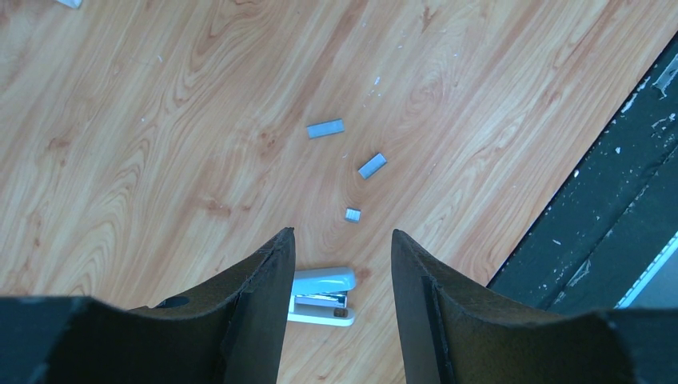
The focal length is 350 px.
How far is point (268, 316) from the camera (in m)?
0.097
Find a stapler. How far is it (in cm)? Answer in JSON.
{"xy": [321, 286], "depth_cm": 34.1}
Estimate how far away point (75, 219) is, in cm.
37.4
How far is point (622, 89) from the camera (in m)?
0.328
